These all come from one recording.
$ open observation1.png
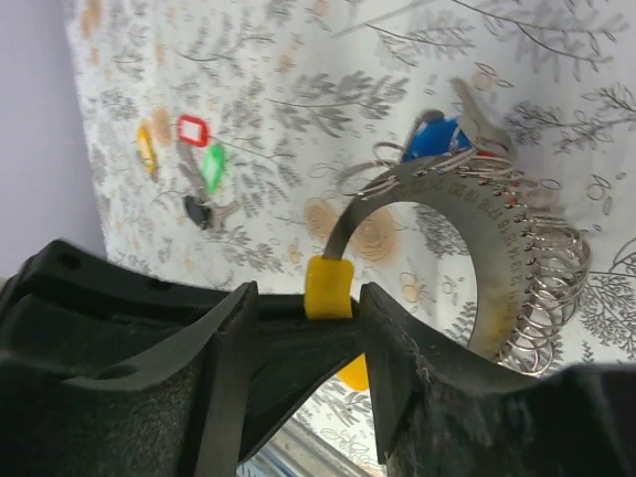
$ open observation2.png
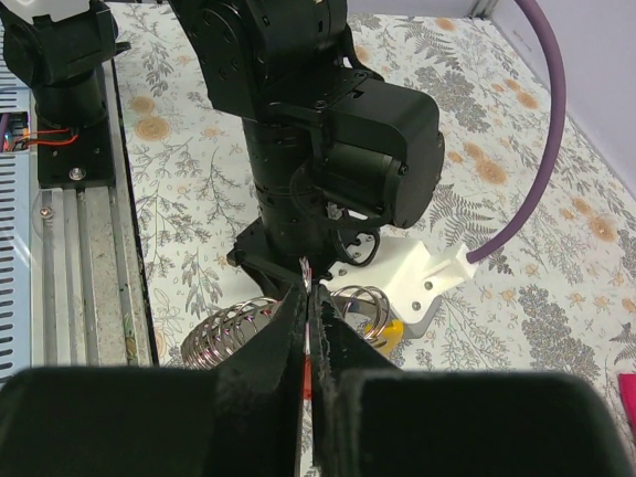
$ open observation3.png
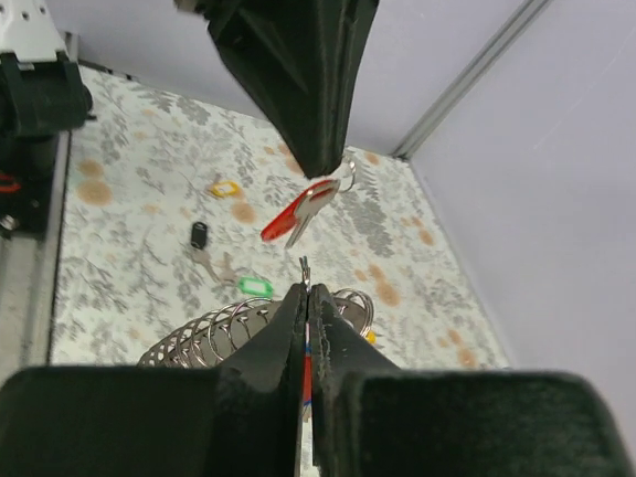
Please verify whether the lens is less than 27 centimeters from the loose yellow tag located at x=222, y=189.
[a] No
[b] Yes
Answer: a
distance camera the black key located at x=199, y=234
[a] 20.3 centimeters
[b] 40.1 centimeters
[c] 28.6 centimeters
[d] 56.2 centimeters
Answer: d
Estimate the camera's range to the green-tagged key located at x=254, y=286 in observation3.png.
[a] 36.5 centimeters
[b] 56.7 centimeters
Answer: b
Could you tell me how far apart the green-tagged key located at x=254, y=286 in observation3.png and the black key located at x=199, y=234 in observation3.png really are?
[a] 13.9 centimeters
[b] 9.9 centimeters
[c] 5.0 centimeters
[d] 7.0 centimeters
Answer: b
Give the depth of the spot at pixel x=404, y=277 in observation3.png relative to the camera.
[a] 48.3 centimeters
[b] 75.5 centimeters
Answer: b
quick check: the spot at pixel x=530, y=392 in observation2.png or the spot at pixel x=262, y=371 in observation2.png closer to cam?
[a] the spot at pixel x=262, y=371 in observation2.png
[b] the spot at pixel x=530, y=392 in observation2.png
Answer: b
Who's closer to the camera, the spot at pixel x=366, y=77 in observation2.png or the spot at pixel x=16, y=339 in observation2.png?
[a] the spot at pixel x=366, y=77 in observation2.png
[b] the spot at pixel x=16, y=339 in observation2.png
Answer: a
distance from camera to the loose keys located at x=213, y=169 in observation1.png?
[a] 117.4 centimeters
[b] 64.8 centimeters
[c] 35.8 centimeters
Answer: c
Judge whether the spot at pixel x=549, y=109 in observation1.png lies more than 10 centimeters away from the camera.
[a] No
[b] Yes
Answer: b
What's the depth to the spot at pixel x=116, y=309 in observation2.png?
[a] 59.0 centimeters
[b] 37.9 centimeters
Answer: b
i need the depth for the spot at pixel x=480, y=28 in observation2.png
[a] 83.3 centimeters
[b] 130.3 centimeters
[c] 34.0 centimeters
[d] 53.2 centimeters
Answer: a
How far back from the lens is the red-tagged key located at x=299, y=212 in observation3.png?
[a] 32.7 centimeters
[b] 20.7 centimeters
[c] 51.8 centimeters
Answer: b
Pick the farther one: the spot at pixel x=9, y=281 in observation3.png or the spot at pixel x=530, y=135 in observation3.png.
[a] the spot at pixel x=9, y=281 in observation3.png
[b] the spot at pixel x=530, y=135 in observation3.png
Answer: b
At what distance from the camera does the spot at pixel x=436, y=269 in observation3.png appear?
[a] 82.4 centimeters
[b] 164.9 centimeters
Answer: a
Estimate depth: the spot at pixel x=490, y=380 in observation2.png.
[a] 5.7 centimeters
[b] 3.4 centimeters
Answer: b
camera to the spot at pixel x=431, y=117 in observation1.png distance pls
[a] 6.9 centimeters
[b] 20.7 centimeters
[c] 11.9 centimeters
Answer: b
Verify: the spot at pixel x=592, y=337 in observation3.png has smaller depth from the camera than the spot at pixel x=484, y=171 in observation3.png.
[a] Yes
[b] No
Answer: a
